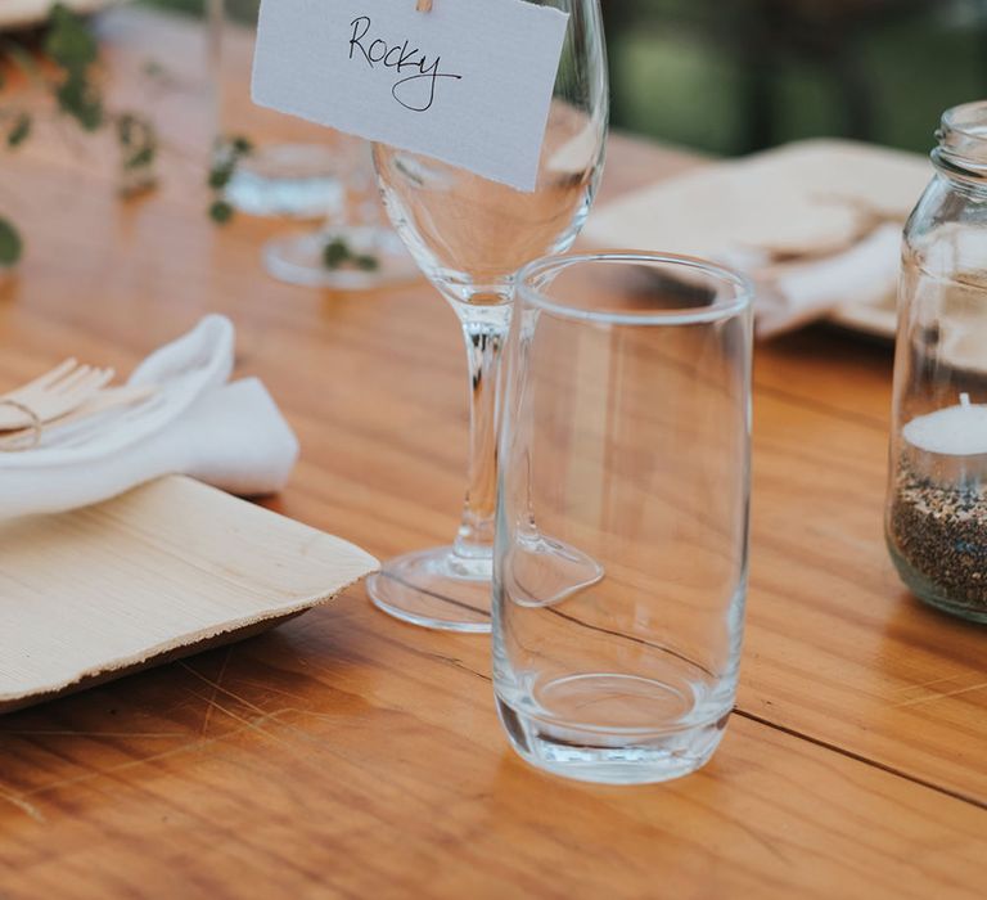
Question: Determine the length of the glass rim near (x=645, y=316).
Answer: 0.060 meters

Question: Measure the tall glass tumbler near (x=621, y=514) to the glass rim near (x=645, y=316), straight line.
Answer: 0.050 meters

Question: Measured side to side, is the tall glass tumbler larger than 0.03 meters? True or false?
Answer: true

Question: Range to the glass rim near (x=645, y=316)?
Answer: 0.621 meters

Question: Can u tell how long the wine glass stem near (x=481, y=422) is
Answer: 0.077 meters

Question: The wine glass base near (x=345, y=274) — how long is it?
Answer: 0.066 meters

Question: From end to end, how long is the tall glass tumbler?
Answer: 0.134 meters

